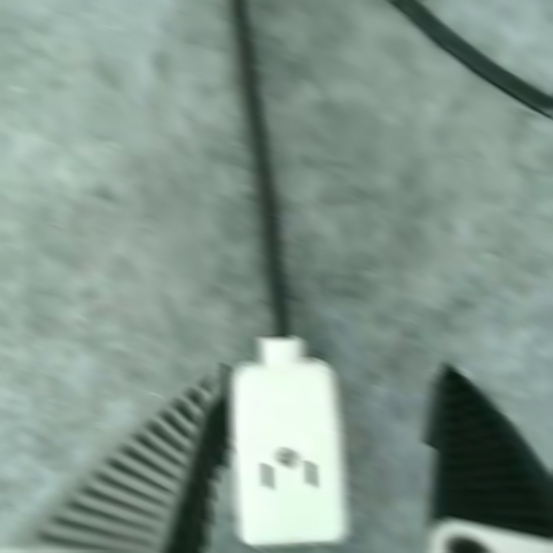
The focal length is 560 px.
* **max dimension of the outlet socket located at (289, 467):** 0.04 m
